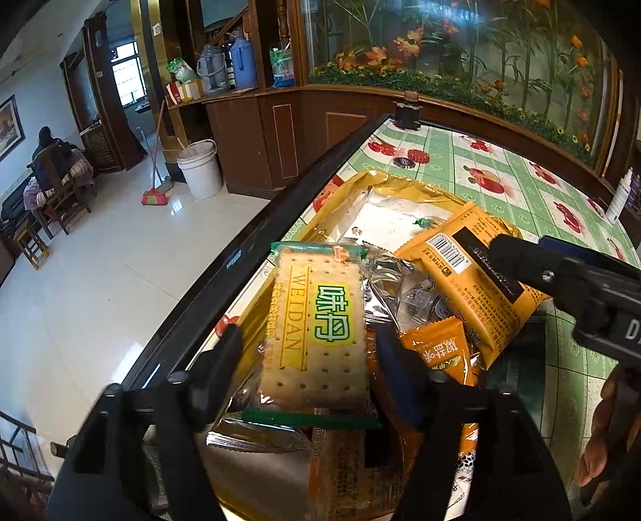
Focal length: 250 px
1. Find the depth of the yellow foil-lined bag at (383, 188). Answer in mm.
244
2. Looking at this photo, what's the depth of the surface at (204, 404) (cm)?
6.4
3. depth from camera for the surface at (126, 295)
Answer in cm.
116.9
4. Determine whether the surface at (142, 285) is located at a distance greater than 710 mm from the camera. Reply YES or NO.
YES
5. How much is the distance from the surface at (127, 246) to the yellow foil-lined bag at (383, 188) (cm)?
187.0
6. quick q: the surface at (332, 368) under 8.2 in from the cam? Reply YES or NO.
YES
